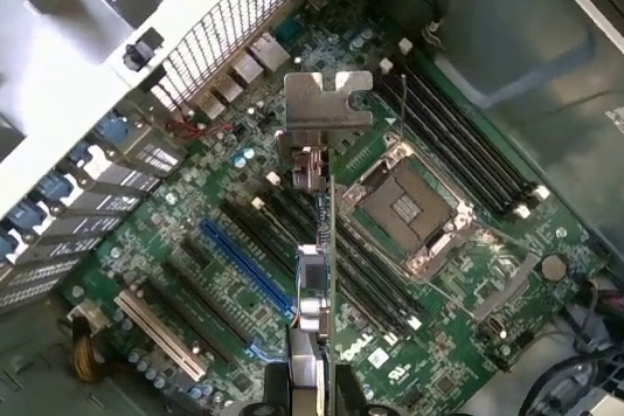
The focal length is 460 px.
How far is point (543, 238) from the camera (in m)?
0.349
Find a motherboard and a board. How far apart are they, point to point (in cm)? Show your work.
Motherboard: at (460, 255), depth: about 34.8 cm
Board: at (428, 372), depth: about 35.1 cm
Offset across the image: about 9.3 cm
Depth offset = 35.1 - 34.8 = 0.3 cm
Straight-line distance = sqrt(offset across the image^2 + depth offset^2) = sqrt(9.3^2 + 0.3^2) = 9.3 cm
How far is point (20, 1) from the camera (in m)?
0.348
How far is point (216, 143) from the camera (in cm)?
34.2
